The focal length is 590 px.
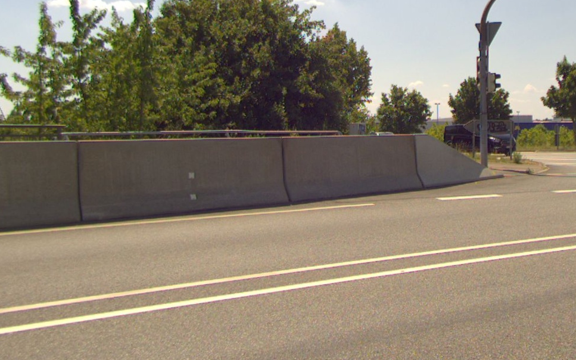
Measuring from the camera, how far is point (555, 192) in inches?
434

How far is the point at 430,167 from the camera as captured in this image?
13295 mm

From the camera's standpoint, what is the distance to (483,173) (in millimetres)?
14511

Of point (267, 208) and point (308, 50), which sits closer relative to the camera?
point (267, 208)

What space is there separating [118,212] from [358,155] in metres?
5.02

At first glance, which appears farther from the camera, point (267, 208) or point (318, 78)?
point (318, 78)

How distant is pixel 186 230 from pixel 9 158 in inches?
108

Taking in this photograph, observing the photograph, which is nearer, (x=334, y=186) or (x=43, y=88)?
(x=334, y=186)

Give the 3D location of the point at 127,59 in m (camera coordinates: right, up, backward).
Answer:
(-3.97, 2.88, -14.86)

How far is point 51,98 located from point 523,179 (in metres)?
11.2

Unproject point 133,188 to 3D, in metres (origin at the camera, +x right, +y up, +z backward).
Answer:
(-2.41, -0.11, -9.53)

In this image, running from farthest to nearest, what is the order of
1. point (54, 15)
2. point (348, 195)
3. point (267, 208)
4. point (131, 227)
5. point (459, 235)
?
point (54, 15), point (348, 195), point (267, 208), point (131, 227), point (459, 235)

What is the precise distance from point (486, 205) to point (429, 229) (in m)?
2.31

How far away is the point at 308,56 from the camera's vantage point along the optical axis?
1985 centimetres

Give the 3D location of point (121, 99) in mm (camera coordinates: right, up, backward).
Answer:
(-3851, 1823, -13995)

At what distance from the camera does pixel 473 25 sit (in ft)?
58.3

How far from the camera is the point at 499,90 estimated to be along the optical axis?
214ft

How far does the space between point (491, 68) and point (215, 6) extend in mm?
9444

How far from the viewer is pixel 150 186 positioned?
9.67 metres

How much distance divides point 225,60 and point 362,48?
19857 millimetres

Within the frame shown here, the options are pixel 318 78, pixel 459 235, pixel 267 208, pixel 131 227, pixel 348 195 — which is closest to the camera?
pixel 459 235

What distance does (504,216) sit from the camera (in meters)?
8.49

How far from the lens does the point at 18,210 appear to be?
213 inches
